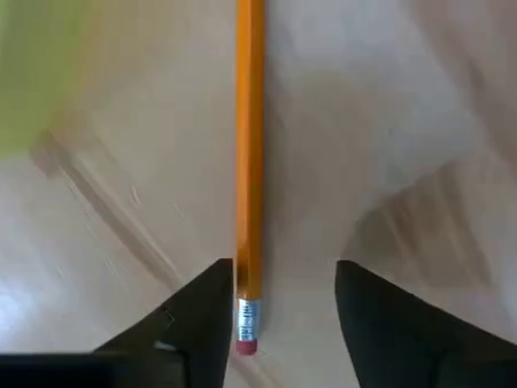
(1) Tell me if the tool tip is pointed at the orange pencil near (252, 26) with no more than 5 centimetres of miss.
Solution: no
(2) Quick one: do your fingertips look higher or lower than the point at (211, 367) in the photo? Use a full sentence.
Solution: The fingertips are higher in the photo.
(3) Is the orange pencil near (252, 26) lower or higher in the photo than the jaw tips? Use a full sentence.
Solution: The orange pencil near (252, 26) is higher in the photo.
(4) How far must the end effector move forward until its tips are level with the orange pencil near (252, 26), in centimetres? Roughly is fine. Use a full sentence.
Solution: For the fingertips to be even with the orange pencil near (252, 26), the arm must advance 1 centimetre.
